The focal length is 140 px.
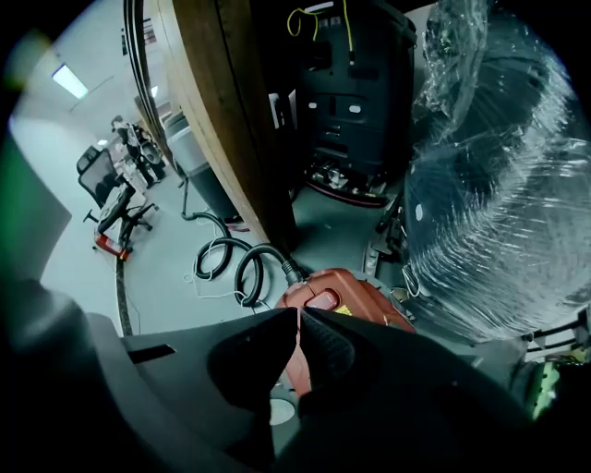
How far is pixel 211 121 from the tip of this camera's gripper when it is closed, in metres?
0.323

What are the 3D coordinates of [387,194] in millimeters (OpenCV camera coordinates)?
(564, -275, 798)

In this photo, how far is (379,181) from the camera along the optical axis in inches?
30.44

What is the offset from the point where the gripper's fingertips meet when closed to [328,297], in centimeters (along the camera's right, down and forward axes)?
(5.1, 4.3, 10.1)

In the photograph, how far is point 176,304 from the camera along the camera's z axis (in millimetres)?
678

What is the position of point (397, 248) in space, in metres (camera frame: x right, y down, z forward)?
(0.428, 0.049, 0.541)

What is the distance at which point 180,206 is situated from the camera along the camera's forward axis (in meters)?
1.176

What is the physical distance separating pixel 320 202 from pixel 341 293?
791mm

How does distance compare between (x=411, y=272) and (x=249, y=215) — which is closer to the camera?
(x=411, y=272)

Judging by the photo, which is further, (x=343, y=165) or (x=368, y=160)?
(x=343, y=165)

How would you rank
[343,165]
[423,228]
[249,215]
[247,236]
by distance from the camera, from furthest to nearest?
[247,236]
[343,165]
[249,215]
[423,228]

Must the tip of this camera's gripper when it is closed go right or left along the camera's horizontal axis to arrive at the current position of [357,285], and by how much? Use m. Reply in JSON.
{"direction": "right", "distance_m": 0.105}

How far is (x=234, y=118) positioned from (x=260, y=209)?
0.834ft

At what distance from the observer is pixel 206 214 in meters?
0.990

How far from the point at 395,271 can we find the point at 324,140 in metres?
0.810

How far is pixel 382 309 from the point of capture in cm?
19.2

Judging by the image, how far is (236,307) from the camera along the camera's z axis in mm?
645

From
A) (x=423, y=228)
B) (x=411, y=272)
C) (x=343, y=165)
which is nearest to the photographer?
(x=423, y=228)

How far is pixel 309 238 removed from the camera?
2.658 feet

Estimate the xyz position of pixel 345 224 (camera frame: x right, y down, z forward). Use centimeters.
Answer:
(27.7, -7.2, 82.1)

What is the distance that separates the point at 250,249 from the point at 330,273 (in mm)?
437

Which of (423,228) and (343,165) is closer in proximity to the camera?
(423,228)

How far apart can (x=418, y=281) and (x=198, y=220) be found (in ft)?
4.594

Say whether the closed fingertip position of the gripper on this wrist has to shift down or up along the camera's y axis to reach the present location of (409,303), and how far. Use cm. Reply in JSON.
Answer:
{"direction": "down", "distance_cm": 17.7}

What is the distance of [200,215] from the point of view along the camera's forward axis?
1.008 metres

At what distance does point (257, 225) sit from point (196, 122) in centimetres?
35.8

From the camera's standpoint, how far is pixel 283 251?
46.3 centimetres
